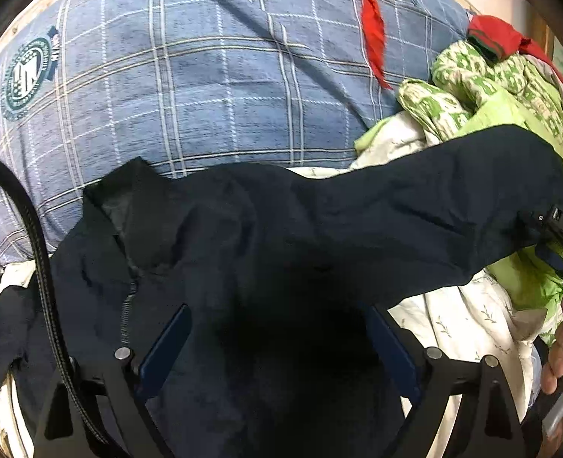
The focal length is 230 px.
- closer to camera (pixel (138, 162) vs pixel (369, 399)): pixel (369, 399)
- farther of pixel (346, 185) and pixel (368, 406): pixel (346, 185)
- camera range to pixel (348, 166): 0.346 meters
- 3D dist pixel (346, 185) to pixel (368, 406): 0.220 meters
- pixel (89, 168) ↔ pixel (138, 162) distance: 0.093 meters
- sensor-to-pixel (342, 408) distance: 0.138 meters
